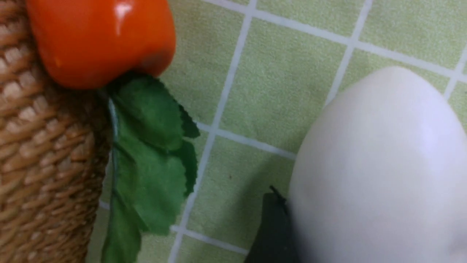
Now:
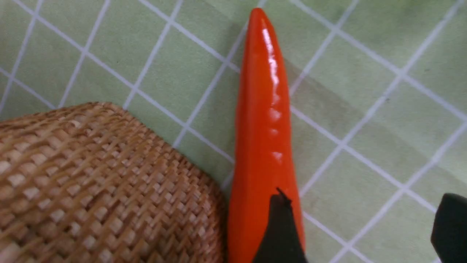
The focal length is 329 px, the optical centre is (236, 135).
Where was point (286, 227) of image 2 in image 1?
on the gripper
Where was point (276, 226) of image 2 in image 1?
on the gripper
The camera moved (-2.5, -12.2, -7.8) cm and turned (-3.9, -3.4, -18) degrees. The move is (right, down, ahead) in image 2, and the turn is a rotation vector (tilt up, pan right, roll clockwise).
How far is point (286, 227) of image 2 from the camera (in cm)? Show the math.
Same point in image 1: it moves with the camera, so can't triangulate
Estimated depth ≈ 9.3 cm
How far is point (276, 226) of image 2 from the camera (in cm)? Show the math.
Same point in image 1: it moves with the camera, so can't triangulate
Estimated depth ≈ 9.4 cm
